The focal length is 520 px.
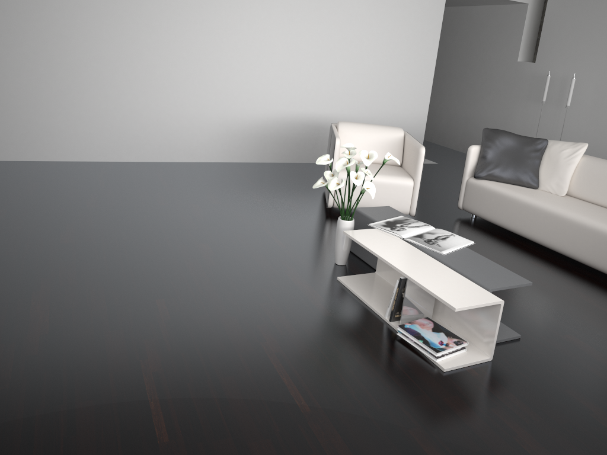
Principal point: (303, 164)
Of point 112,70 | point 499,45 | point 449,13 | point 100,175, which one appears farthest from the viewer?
point 449,13

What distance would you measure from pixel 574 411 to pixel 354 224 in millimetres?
1571

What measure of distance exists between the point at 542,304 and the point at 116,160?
417 centimetres

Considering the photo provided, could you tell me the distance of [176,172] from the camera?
5.27 metres

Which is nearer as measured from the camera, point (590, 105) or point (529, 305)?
point (529, 305)

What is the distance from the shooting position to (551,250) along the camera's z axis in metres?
4.13

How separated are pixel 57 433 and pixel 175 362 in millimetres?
539

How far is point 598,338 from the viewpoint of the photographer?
2.80 meters

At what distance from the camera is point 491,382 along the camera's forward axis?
7.57 ft

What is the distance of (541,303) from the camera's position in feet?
10.3

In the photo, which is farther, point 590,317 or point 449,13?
point 449,13

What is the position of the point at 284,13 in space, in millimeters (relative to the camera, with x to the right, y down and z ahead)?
(-207, -1672, 5775)

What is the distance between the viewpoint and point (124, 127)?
537 centimetres

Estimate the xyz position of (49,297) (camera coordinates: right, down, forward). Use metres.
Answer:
(-1.28, 0.66, 2.62)

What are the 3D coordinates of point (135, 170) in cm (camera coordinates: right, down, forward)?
(-166, 5, 517)

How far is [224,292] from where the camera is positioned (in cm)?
287

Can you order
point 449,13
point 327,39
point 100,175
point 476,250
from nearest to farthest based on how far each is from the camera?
point 476,250 → point 100,175 → point 327,39 → point 449,13

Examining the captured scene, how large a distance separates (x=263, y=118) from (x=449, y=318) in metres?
3.72

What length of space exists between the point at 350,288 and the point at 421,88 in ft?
14.0

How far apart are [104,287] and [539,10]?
6.82m

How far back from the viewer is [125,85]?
528cm

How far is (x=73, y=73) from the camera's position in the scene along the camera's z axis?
5.06 metres

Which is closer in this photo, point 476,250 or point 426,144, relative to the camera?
point 476,250
